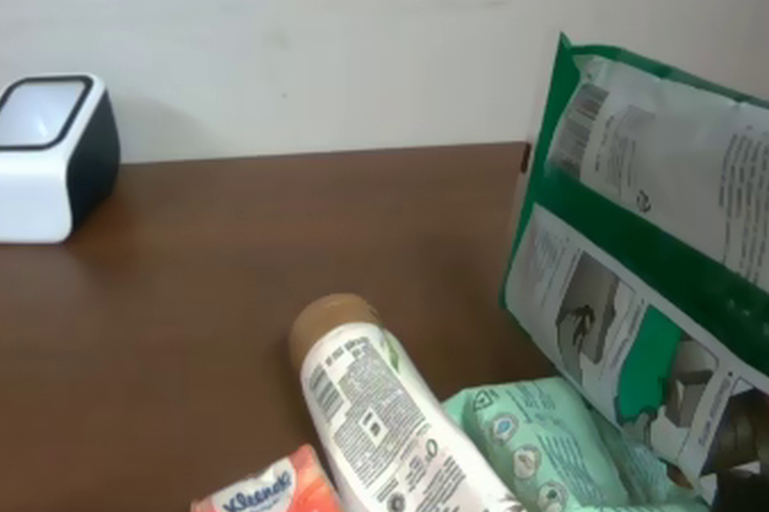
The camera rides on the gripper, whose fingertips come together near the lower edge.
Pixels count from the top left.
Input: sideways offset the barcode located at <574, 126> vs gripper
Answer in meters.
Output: For the barcode located at <574, 126>: 0.100 meters right.
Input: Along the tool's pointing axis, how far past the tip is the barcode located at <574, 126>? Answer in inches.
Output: It's 8.6 inches.
